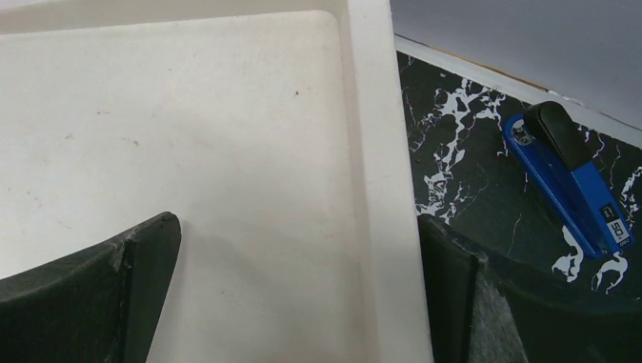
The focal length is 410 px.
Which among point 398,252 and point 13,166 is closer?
point 398,252

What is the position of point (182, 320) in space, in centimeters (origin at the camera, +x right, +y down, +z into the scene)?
(-5.0, 5.0, 14.8)

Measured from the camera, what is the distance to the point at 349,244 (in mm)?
144

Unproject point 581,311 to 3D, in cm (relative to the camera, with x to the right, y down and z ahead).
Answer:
(3.8, 1.9, 6.0)

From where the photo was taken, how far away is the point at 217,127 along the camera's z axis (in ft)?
0.533

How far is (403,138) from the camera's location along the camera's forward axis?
12.5 cm

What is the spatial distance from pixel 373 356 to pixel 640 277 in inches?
15.53

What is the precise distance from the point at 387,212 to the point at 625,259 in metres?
0.384

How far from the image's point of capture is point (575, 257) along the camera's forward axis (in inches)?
15.38

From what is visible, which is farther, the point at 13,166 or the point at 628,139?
the point at 628,139

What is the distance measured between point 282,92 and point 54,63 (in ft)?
0.342

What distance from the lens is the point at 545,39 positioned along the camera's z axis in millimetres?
384

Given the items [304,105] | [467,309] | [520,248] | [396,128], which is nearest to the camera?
[467,309]

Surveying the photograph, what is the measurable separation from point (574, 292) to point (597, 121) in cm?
42.7

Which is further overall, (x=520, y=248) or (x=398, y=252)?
(x=520, y=248)

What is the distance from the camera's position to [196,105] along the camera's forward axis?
166mm

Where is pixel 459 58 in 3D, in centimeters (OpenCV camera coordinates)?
(14.9, -13.3, 44.3)

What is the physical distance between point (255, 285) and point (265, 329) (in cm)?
1.5

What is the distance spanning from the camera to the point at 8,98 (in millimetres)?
174

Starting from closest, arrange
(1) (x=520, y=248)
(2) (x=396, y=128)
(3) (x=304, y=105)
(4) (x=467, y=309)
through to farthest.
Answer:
(4) (x=467, y=309)
(2) (x=396, y=128)
(3) (x=304, y=105)
(1) (x=520, y=248)

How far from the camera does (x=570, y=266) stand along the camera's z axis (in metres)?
0.389

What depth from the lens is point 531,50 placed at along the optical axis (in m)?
0.404

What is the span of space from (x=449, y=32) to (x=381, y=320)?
0.388m
